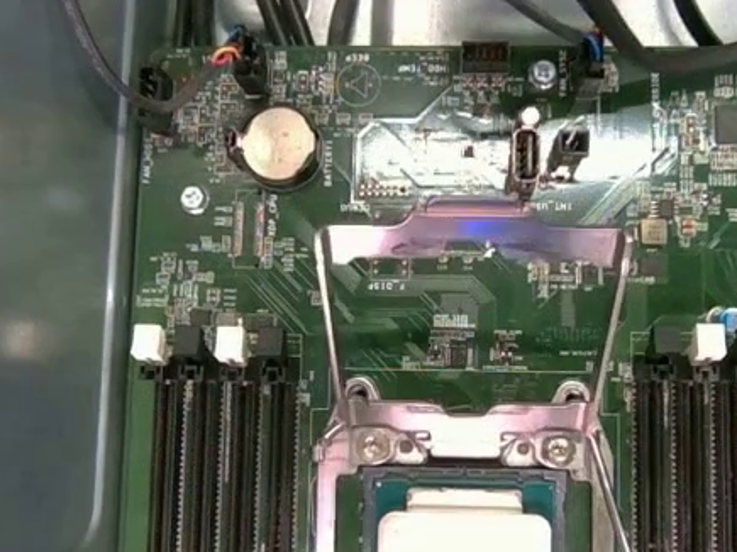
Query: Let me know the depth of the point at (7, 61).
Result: 0.142 metres
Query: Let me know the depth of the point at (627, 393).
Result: 0.167 metres
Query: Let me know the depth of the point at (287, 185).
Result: 0.184 metres
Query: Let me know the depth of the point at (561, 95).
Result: 0.182 metres
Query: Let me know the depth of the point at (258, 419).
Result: 0.176 metres
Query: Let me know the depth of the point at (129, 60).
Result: 0.189 metres
